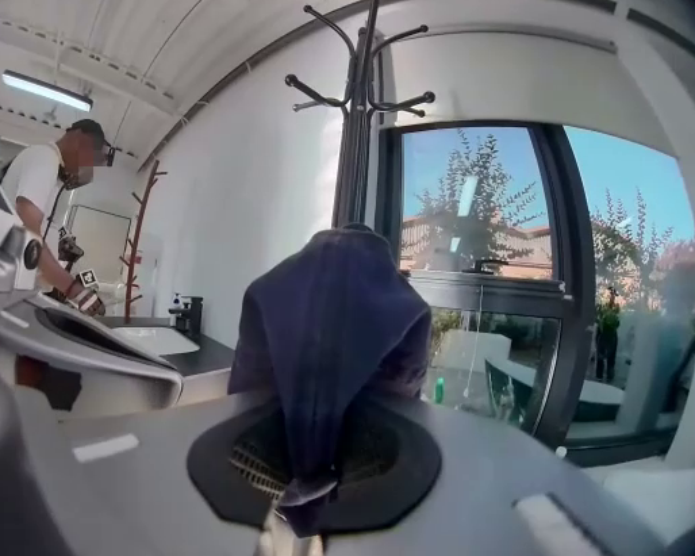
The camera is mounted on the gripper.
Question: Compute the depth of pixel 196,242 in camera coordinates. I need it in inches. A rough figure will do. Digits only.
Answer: 36

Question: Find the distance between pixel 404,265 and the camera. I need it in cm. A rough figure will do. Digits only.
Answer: 79

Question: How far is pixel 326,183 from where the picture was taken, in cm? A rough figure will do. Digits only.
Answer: 62

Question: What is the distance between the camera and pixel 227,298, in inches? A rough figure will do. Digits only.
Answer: 29

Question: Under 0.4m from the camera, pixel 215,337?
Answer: No

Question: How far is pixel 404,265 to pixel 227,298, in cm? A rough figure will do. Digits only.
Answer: 72

